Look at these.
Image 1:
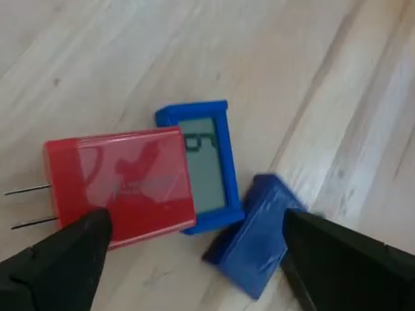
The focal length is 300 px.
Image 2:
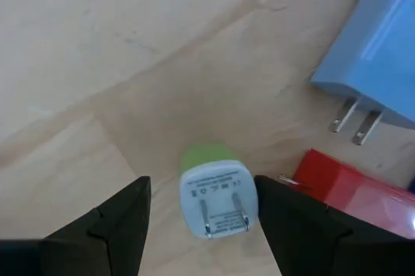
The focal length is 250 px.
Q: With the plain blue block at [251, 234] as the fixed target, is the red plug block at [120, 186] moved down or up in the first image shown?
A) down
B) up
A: A) down
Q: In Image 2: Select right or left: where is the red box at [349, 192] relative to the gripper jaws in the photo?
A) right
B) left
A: A) right
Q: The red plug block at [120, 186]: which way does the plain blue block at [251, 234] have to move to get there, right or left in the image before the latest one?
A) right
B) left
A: B) left
